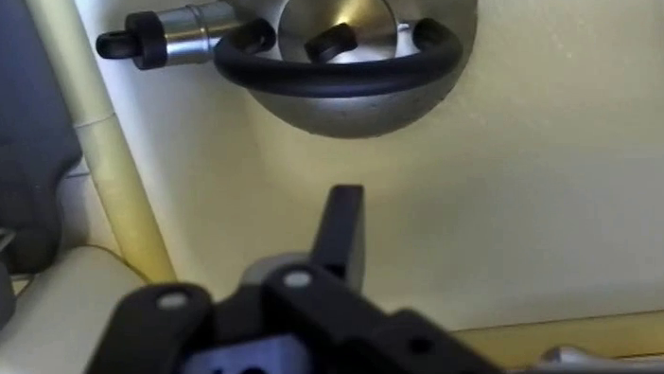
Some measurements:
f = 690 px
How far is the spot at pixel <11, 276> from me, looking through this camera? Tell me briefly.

About 43.8 cm.

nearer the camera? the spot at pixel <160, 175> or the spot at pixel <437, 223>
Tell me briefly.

Should be the spot at pixel <160, 175>.

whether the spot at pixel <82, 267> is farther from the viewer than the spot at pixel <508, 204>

no

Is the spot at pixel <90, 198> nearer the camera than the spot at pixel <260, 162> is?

yes

